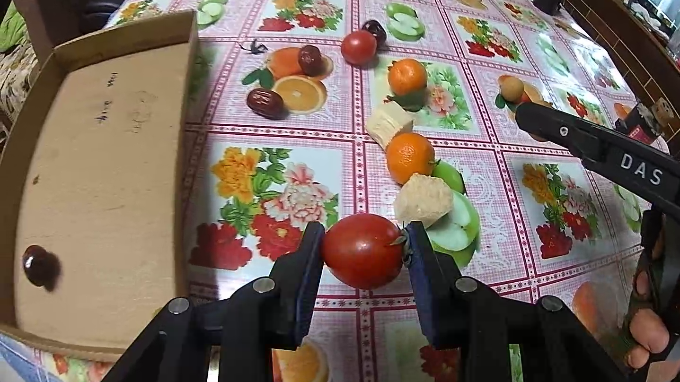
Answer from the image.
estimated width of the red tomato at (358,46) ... 3.2 cm
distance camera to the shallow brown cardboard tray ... 19.6 cm
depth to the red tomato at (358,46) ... 25.3 cm
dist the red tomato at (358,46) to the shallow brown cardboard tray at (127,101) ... 22.2 cm
